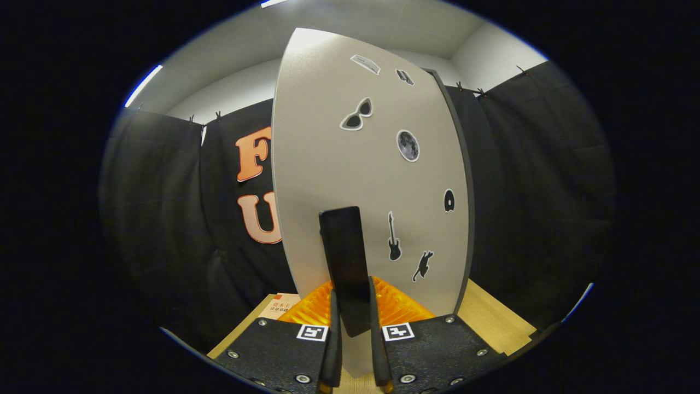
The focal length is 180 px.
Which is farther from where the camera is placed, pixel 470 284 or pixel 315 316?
pixel 470 284

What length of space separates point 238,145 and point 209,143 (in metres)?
0.286

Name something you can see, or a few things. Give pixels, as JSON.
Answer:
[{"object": "tall black handle", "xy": [345, 258]}]

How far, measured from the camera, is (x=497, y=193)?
0.775m

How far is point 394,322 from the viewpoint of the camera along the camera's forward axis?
7.4 centimetres

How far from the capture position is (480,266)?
813 millimetres

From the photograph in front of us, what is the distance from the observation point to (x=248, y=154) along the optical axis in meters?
0.773

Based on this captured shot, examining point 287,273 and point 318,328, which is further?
point 287,273

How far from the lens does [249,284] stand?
78.7cm

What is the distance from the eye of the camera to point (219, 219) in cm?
77.3

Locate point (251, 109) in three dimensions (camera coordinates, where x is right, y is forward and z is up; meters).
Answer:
(-0.607, 0.768, 0.632)

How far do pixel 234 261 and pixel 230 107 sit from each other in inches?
43.81

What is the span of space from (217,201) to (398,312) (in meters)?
1.050

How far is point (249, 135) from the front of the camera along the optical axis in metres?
0.771

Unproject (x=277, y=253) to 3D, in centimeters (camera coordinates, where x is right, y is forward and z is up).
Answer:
(-37.9, 78.2, -27.5)

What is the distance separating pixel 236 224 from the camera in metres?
0.790

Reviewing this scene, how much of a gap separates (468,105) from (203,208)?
1696 mm

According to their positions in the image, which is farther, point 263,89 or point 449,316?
point 263,89
